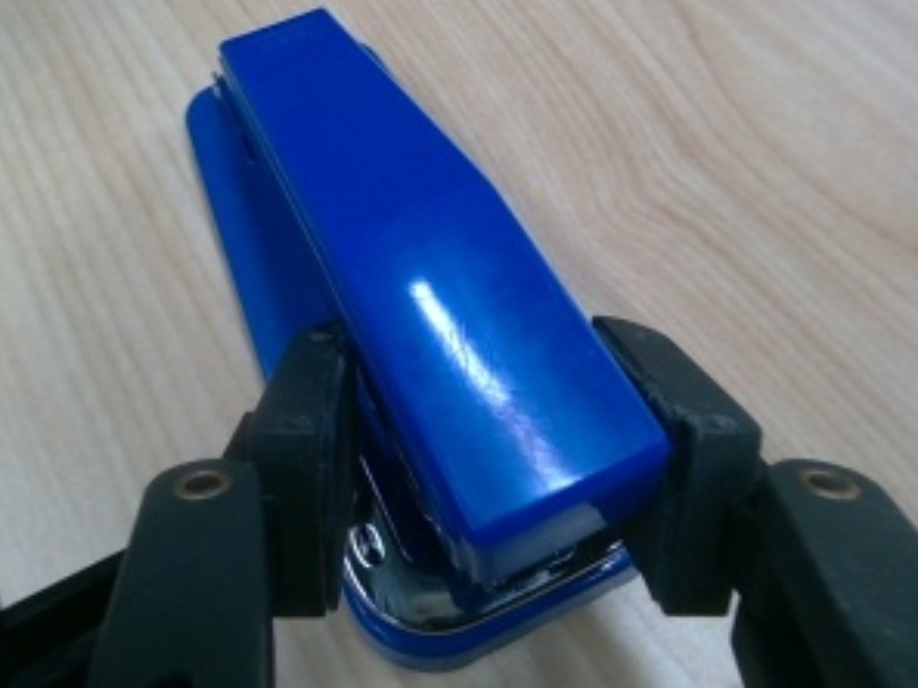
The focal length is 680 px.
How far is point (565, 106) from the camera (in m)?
0.164
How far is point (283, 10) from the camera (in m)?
0.184
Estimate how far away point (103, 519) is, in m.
0.125
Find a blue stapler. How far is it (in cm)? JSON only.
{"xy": [432, 326], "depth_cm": 7.9}
